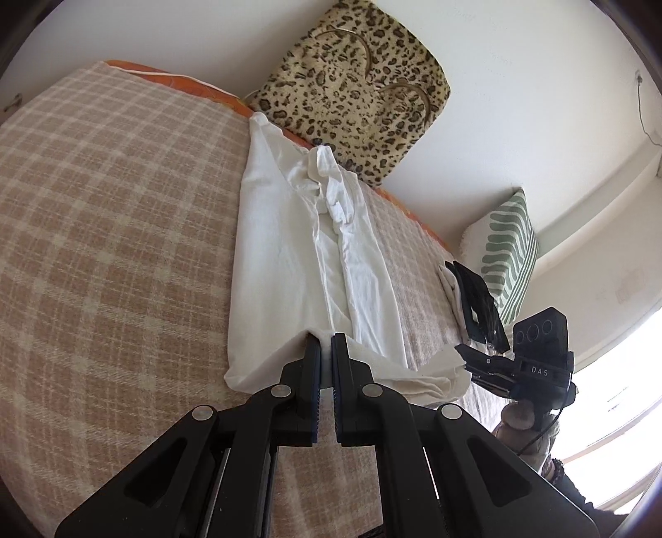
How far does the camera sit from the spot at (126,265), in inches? about 5.6in
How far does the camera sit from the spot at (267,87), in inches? about 15.1in
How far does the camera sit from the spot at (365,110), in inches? about 18.3in
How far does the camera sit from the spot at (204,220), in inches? about 8.3in
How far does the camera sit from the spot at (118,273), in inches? about 5.3in
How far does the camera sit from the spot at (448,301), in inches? about 21.4in
